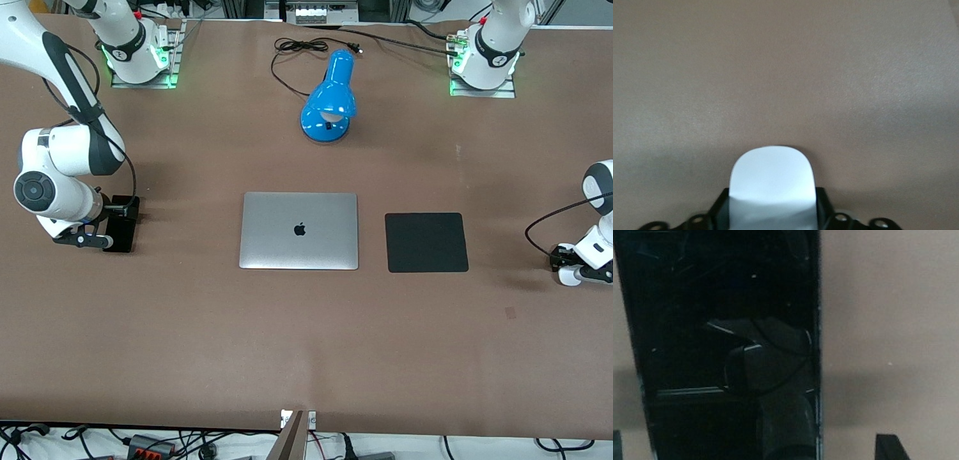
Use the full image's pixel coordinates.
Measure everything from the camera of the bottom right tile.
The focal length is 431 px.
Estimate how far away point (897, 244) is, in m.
0.16
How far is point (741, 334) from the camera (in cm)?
15.9
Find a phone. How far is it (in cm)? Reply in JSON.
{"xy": [723, 342], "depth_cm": 16.0}
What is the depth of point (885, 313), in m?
0.17
